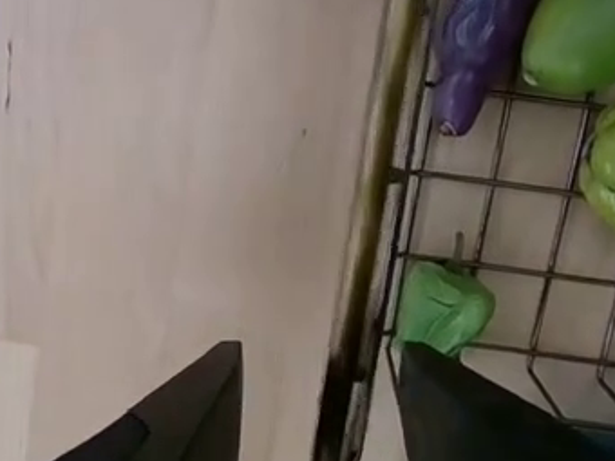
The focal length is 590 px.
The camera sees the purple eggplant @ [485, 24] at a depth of 7 in.
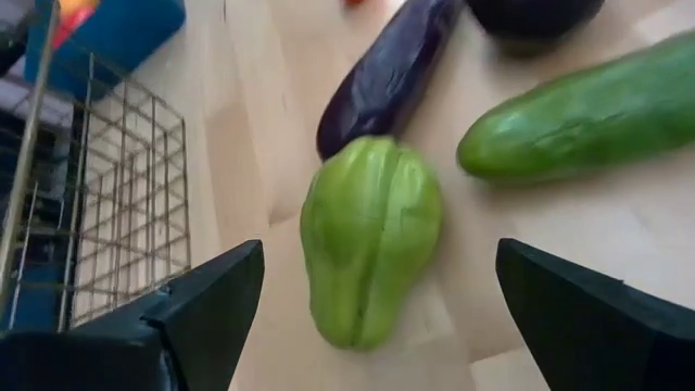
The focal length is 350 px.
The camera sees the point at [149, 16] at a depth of 15 in.
